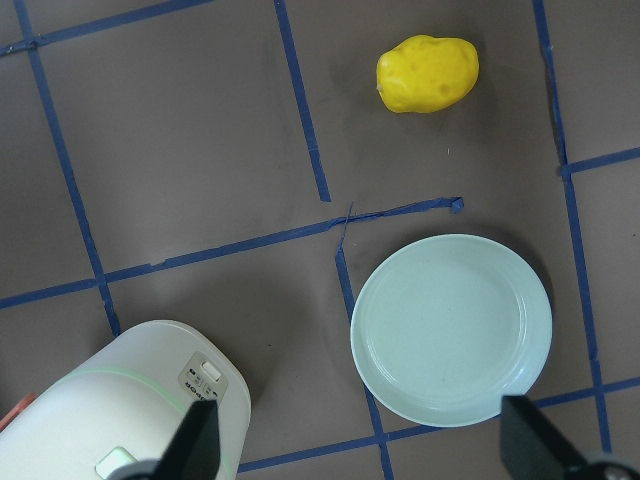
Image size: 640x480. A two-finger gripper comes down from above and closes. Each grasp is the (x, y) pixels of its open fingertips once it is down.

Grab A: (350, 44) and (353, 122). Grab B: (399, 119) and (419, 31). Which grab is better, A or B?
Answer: B

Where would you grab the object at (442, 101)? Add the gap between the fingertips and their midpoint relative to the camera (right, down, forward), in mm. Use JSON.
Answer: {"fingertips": [[422, 125], [427, 27]], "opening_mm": 86, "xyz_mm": [90, -146, 421]}

